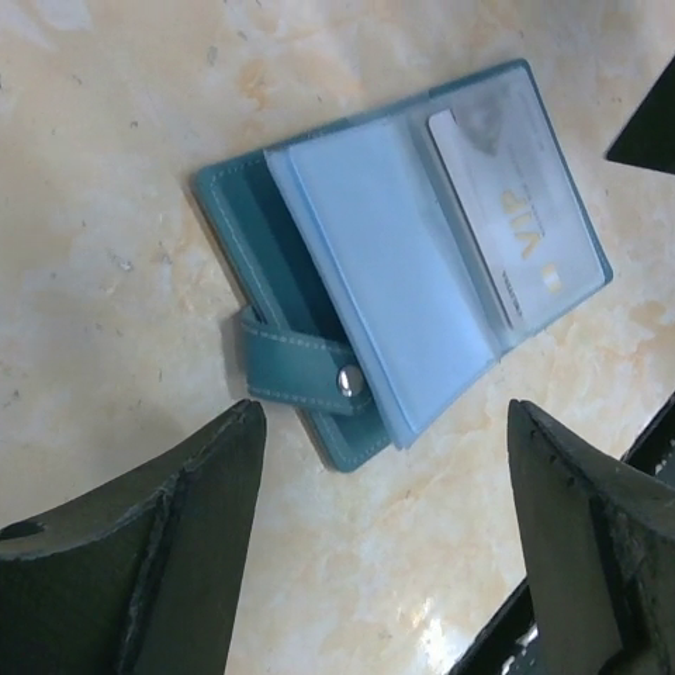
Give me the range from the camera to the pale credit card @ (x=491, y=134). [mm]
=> 229
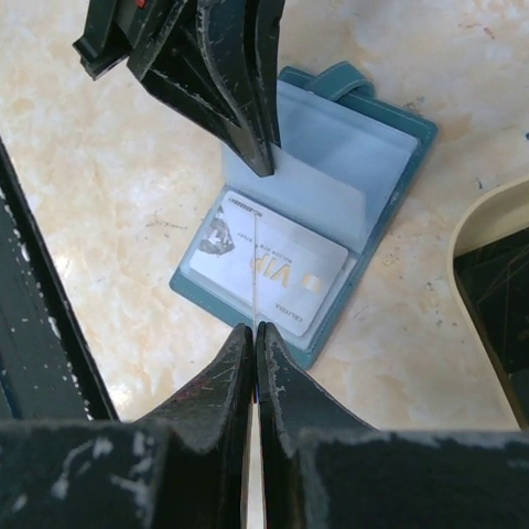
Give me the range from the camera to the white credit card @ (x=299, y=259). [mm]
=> 278
